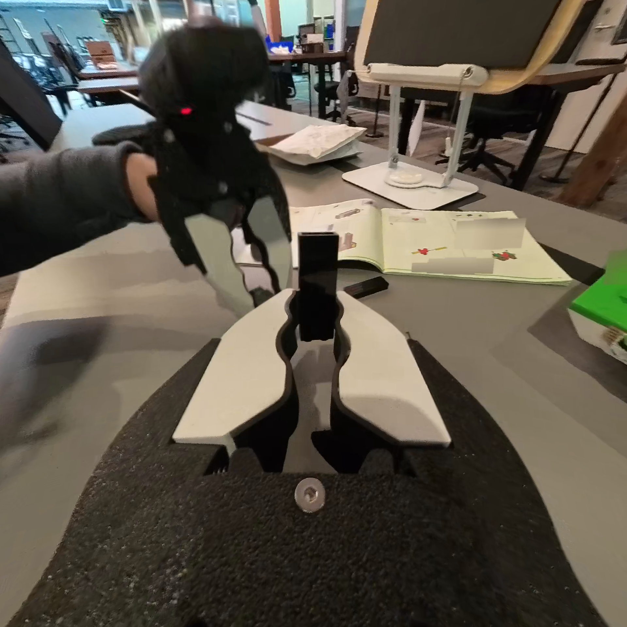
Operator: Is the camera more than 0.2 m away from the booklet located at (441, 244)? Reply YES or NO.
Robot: YES
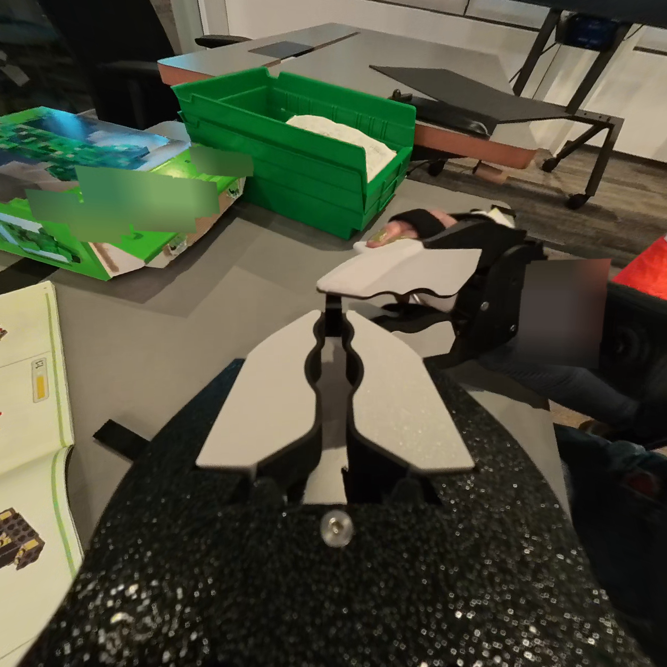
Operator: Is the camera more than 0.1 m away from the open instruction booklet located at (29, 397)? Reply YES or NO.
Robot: YES
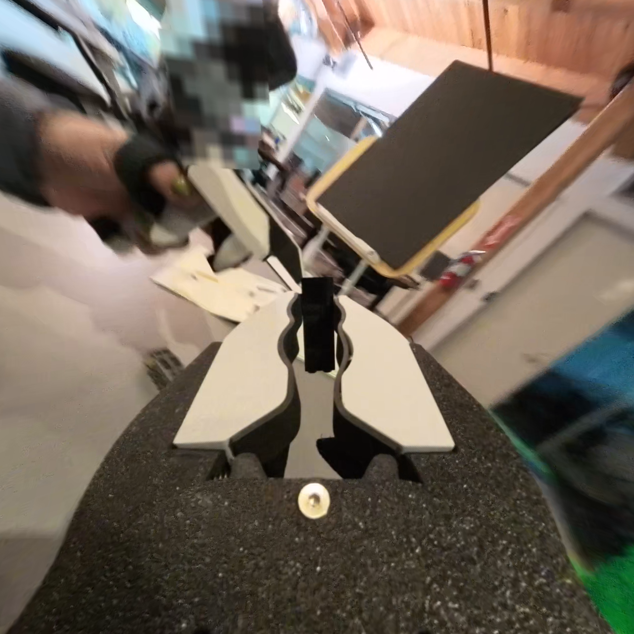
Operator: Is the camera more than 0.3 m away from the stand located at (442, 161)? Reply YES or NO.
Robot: YES
